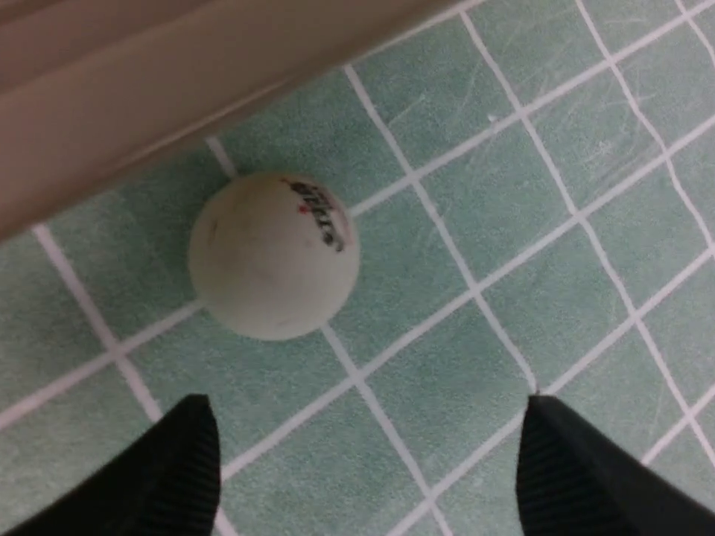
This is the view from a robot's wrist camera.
Operator: Which sits closer to the camera, the spot at [113, 406] or the spot at [527, 336], in this frame?
Robot: The spot at [113, 406].
Operator: Depth estimate for the spot at [368, 170], please. A rough figure will do.
Robot: 8 inches.
Operator: Along the viewing direction, how far away is the spot at [617, 313]? A rough figure will do.
Robot: 9 inches.
Operator: Estimate the camera's range to the spot at [611, 304]. A rough figure will do.
Robot: 9 inches.
